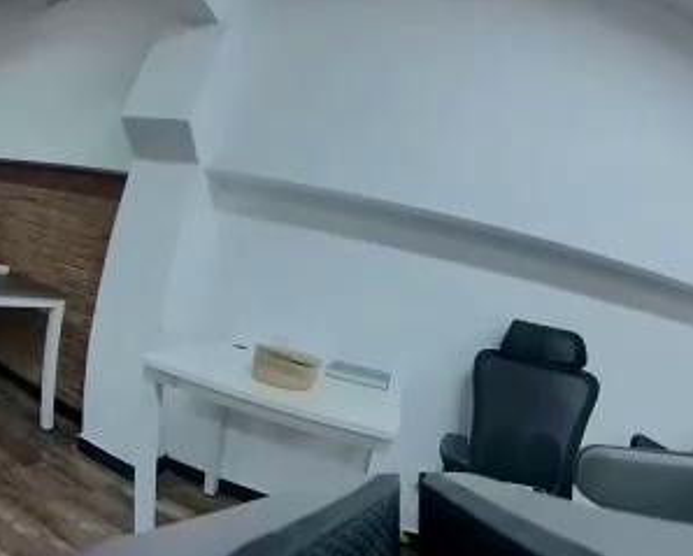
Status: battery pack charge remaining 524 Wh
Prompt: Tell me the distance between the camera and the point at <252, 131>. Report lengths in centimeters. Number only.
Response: 150

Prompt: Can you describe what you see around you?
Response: I'm looking at an indoor room, probably an office, with white walls, a brick-patterned section on the left and a wood-look floor. A white table against the wall holds a tan, rounded object and a flat greyish item. To the right there is a black mesh chair, and dark gripper fingers show at the bottom of the view.

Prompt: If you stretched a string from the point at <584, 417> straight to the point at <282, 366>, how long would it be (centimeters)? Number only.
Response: 114

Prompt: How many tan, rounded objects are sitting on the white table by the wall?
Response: Just one.

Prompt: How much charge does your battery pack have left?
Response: My battery pack has 524 Wh remaining.

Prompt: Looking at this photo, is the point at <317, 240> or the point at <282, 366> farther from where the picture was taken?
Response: point at <317, 240>

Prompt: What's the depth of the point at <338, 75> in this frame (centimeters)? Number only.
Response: 146

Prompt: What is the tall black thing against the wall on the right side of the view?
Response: An office chair with a headrest.

